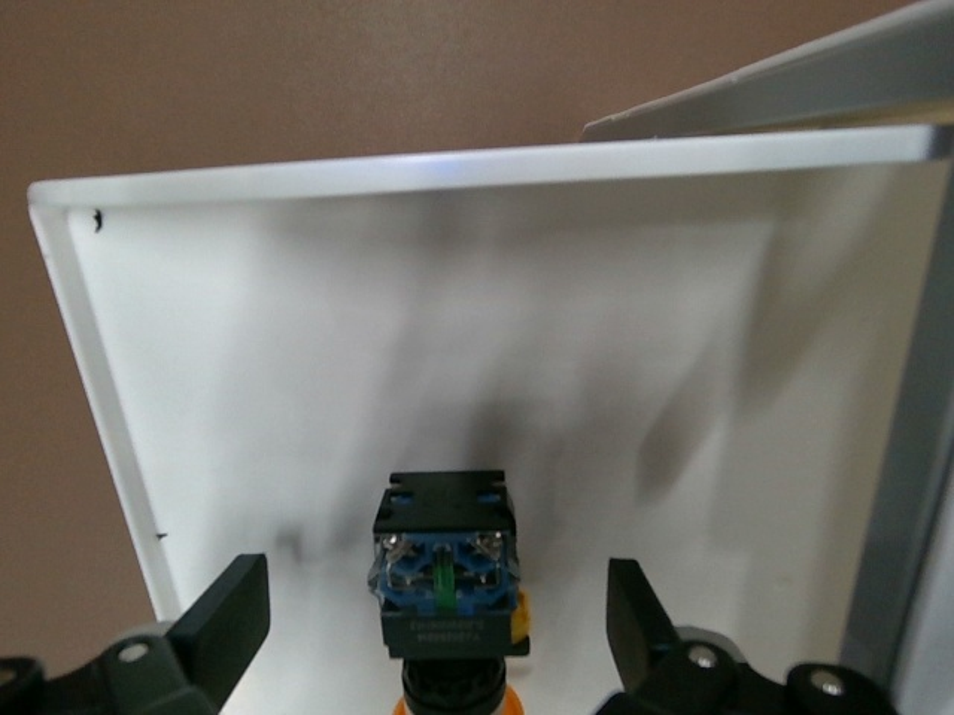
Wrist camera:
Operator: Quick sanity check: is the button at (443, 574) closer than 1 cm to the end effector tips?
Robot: no
